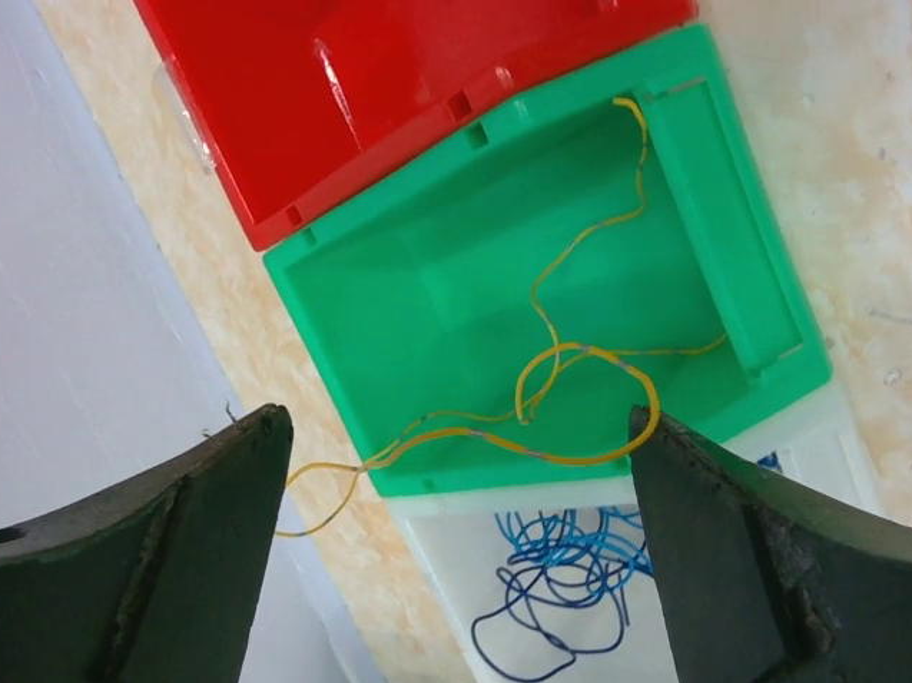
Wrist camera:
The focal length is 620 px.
The arm's lateral step to align the jaws with the red plastic bin at x=328, y=85 is 63 millimeters to the left.
Laterally, the green plastic bin at x=404, y=275 lies away from the gripper tips by 27 millimeters to the left.
